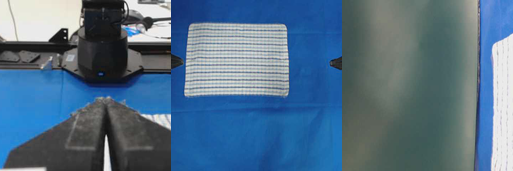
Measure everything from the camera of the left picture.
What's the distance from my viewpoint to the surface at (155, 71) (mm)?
Relative to the camera, the surface at (155, 71) sits at a depth of 726 millimeters.

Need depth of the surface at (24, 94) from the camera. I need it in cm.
The range from the camera to the surface at (24, 94) is 65.8 centimeters.

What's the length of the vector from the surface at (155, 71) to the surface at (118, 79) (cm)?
A straight line from the surface at (155, 71) to the surface at (118, 79) would be 10.3 centimeters long.

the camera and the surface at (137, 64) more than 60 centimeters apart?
Yes.

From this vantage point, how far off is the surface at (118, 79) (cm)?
In this image, the depth of the surface at (118, 79) is roughly 67.3 centimeters.

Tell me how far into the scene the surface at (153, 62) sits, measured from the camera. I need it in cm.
The depth of the surface at (153, 62) is 76.2 centimeters.

